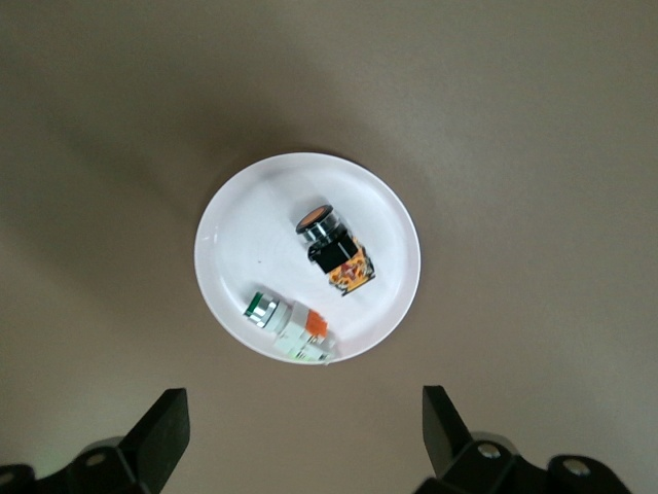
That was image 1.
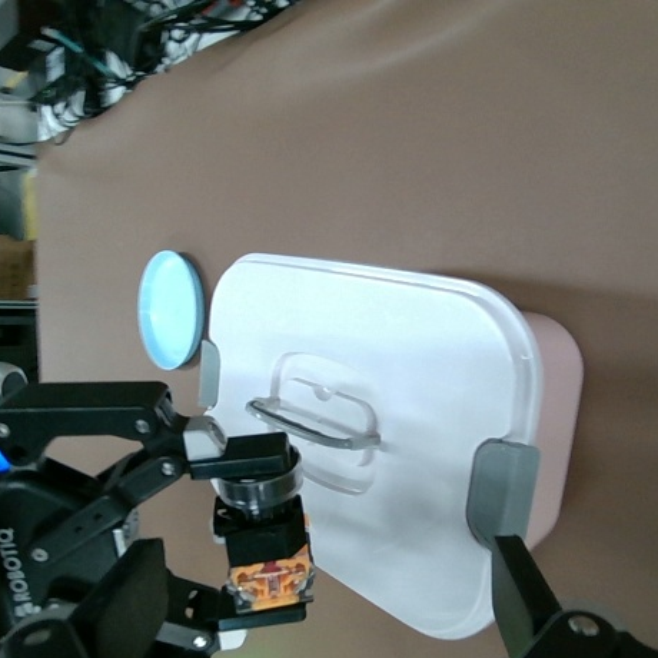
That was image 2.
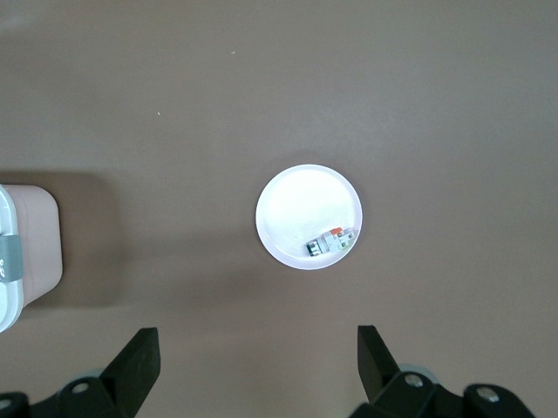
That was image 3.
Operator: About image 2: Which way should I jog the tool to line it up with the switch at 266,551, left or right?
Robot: left
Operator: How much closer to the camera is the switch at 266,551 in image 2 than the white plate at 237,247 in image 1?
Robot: 0.123 m
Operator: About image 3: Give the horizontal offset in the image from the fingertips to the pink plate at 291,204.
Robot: 0.034 m to the right
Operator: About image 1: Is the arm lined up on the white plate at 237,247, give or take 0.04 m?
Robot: no
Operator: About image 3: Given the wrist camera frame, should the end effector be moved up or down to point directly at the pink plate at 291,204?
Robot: up
